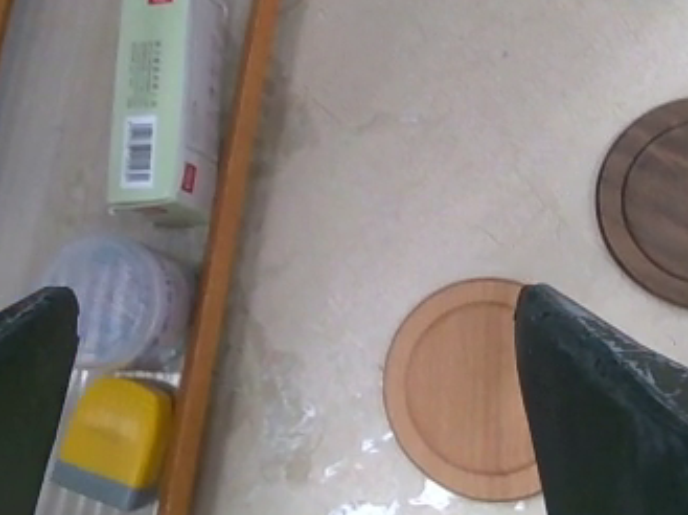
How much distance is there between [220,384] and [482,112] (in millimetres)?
175

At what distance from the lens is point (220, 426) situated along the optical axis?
385mm

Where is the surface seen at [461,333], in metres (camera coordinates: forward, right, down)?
(0.353, 0.050, 0.032)

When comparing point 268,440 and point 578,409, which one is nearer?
point 578,409

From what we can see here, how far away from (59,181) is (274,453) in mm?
184

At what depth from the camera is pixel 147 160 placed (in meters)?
0.351

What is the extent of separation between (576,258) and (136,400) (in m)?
0.204

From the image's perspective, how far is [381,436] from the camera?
1.188 ft

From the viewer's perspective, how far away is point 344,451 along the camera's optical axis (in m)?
0.366

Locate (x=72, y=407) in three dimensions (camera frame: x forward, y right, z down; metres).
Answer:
(0.405, -0.133, 0.072)

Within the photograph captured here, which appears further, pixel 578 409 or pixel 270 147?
pixel 270 147

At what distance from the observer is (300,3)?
0.406 m

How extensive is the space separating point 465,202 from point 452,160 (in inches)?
0.81

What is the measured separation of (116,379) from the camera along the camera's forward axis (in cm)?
37.8

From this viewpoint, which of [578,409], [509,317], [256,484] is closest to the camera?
[578,409]

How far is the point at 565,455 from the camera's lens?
0.121m

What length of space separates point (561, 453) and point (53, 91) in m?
0.392

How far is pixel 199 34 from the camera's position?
0.368 meters

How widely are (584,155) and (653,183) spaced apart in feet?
0.104

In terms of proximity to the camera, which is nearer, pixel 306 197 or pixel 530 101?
pixel 530 101

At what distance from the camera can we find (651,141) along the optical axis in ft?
1.118

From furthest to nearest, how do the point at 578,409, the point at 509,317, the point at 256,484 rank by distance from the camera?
the point at 256,484, the point at 509,317, the point at 578,409

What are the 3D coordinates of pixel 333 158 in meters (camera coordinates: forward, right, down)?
(0.389, -0.005, -0.048)
